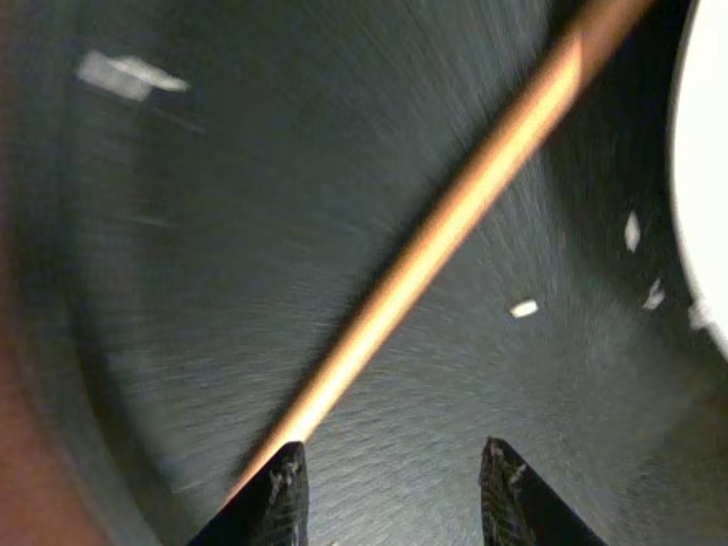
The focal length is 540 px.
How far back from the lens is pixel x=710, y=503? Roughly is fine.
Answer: Approx. 16 cm
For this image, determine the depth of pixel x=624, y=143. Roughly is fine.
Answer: Approx. 13 cm
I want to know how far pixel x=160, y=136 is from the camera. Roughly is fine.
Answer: Approx. 13 cm
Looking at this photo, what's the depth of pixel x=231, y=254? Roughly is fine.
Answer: Approx. 14 cm
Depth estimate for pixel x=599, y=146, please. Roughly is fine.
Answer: Approx. 13 cm
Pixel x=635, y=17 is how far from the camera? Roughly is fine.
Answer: Approx. 12 cm
